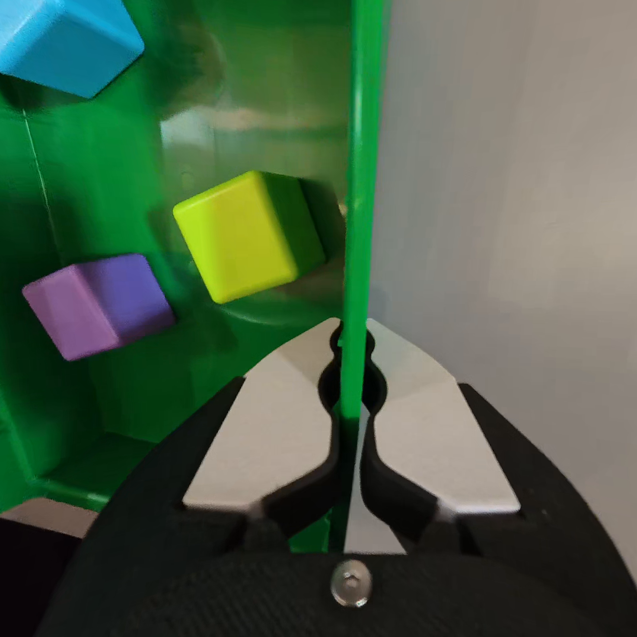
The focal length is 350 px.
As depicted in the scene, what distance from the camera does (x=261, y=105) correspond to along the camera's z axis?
0.523 feet

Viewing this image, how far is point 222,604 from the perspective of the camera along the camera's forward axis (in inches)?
1.84

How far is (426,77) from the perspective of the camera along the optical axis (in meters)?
0.146

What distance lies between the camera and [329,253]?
0.166 metres

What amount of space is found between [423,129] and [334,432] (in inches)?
5.37

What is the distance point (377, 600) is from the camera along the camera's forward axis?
4.5 centimetres

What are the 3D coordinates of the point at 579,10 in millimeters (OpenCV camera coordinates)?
(95, -111, 124)

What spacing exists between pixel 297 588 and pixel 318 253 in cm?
12.8

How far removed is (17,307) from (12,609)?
37.5 cm

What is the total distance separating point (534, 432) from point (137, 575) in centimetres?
19.2

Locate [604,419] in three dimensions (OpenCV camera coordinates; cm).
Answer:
(14.9, 5.3, 16.2)

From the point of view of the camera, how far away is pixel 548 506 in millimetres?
59

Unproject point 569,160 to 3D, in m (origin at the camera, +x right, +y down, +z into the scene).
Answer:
(0.104, -0.065, 0.138)

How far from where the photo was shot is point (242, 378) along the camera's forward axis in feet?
0.320

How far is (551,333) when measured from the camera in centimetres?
15.9

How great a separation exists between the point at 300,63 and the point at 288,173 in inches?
1.61

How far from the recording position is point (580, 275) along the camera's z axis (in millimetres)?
148
